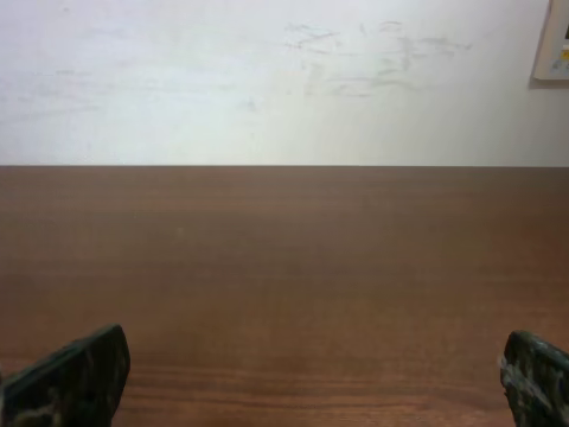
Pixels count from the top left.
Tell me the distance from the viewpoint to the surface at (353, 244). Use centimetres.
43.6

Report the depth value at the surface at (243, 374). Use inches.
11.5

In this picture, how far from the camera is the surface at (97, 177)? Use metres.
0.628

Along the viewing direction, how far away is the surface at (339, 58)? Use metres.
0.554

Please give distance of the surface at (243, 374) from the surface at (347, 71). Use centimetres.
44.4

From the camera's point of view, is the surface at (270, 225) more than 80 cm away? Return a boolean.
false

